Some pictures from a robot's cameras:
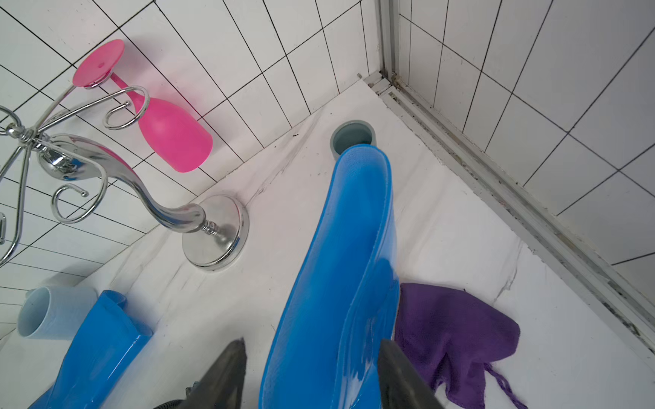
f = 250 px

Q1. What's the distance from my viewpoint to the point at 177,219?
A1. 40.8 cm.

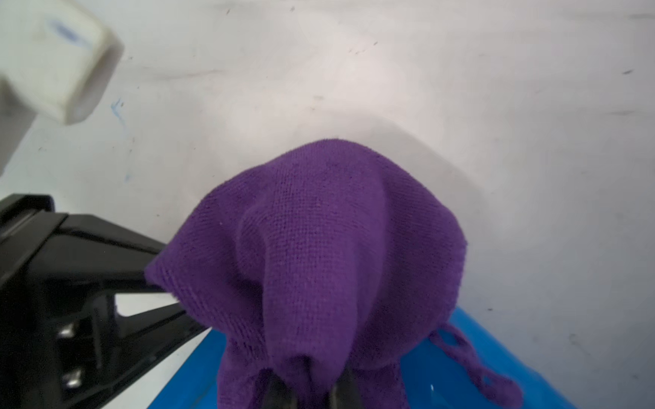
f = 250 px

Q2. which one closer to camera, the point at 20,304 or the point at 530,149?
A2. The point at 20,304.

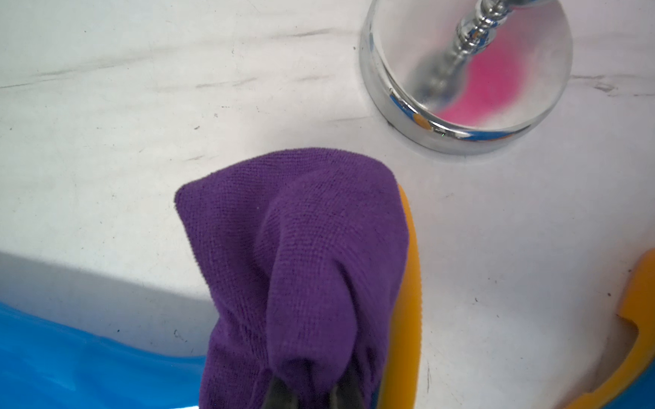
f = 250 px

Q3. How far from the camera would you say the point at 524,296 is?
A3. 18.4 cm.

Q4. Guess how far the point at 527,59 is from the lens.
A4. 19.0 cm.

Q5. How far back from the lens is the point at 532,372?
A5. 17.6 cm.

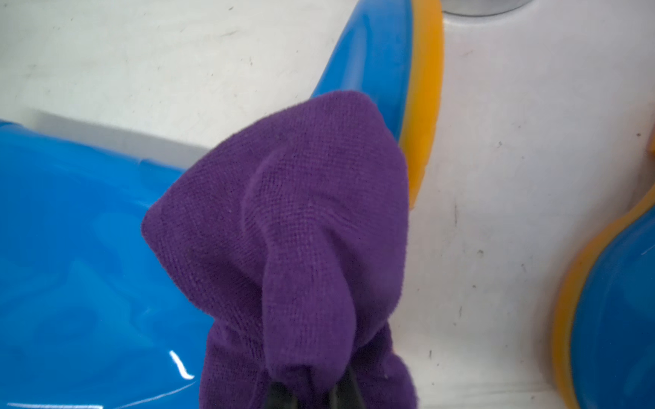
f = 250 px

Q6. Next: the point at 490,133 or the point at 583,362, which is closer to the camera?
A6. The point at 583,362.

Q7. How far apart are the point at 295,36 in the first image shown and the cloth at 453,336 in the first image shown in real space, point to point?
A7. 49.0 cm.

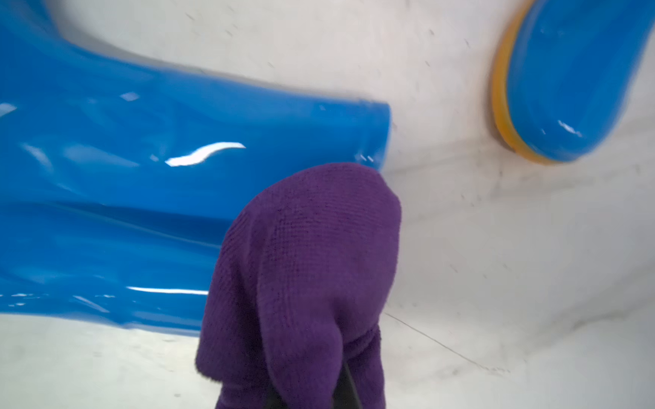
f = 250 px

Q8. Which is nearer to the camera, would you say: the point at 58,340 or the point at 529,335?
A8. The point at 58,340.

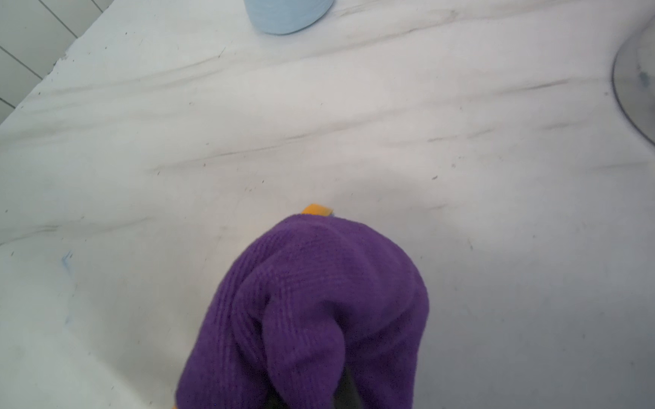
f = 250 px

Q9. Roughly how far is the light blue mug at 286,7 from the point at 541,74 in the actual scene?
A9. 23.4 cm.

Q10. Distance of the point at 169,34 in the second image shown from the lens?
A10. 17.9 cm.

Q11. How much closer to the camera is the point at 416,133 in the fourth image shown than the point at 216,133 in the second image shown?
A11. 6.2 cm.

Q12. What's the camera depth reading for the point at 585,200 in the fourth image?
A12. 18.3 cm.

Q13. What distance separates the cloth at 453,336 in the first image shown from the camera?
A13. 31.2 cm.

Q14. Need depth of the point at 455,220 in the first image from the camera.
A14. 40.2 cm.

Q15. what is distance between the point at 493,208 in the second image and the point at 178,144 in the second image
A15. 19.4 cm.

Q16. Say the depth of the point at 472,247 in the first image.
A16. 38.1 cm.

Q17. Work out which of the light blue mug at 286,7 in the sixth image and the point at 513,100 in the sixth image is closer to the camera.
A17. The point at 513,100 in the sixth image.

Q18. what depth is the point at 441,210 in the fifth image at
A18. 17.5 cm.

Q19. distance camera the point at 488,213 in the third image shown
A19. 19.2 cm.

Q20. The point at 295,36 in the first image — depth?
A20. 44.6 cm.

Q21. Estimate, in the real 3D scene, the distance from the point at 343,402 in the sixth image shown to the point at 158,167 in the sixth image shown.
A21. 24.3 cm.

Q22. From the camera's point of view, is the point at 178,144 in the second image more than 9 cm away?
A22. Yes.

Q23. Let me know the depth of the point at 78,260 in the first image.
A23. 53.0 cm.

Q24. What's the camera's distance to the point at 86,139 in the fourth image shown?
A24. 18.1 cm.

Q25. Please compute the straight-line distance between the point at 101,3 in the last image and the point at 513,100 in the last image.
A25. 57.7 cm.

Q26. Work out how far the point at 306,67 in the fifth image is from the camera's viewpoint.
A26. 16.3 cm.

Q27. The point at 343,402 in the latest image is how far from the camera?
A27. 7.1 cm.

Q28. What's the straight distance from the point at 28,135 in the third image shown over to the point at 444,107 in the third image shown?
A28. 29.2 cm.

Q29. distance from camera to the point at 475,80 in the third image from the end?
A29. 20.0 cm.

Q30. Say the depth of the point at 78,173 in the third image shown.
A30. 16.7 cm.

